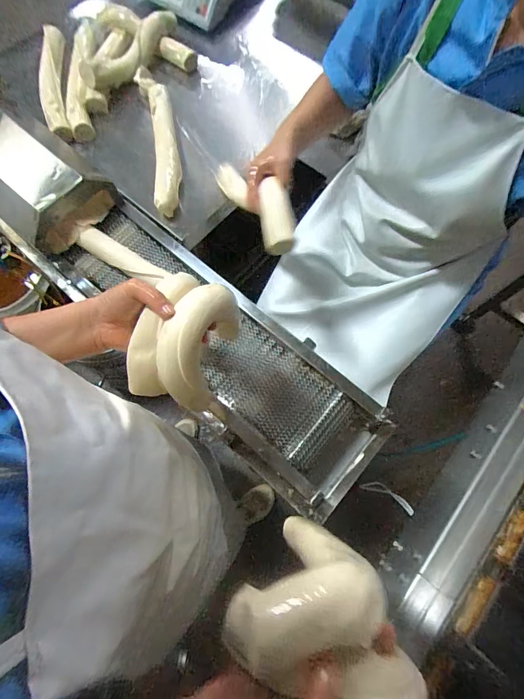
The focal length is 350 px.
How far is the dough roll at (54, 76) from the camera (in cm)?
86.1
